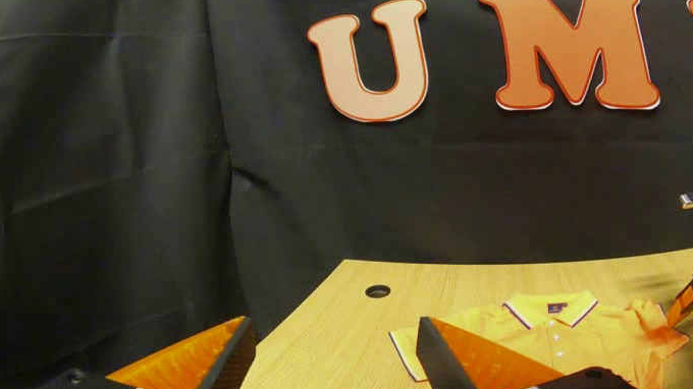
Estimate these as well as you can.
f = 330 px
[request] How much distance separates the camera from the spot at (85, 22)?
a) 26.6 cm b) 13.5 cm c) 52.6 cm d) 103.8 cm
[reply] c)
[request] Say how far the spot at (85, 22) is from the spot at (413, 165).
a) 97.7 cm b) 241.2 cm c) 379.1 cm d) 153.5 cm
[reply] a)
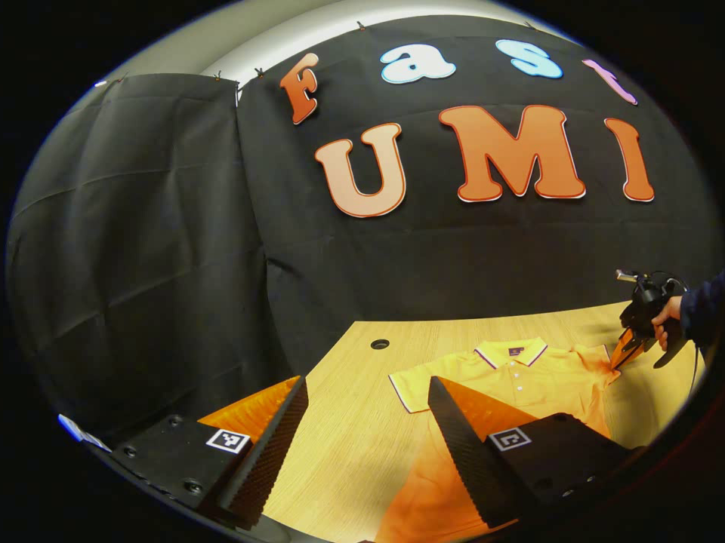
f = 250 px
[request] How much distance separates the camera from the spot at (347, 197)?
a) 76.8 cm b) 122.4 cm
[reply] a)
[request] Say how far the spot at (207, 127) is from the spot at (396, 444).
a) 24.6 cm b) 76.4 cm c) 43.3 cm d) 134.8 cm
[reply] d)
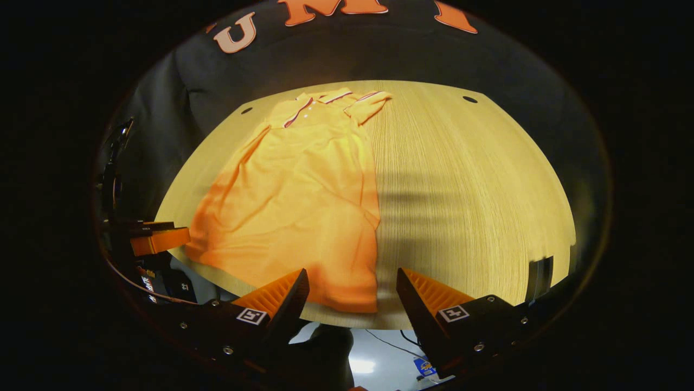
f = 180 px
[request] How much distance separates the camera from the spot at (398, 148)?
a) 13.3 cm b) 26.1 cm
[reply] b)
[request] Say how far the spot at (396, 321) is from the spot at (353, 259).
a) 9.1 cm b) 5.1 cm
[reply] a)
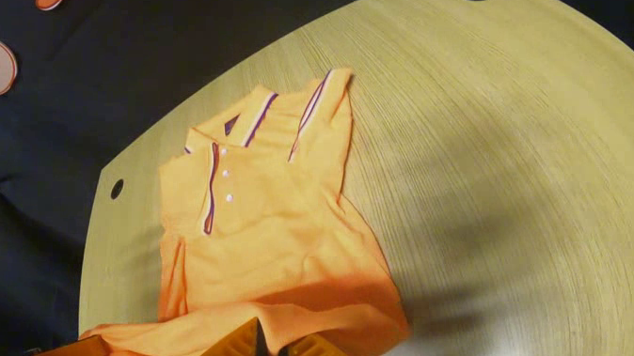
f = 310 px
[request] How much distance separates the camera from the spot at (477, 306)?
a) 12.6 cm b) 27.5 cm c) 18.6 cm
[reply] c)
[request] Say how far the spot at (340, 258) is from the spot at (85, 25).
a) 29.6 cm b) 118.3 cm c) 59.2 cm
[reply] c)
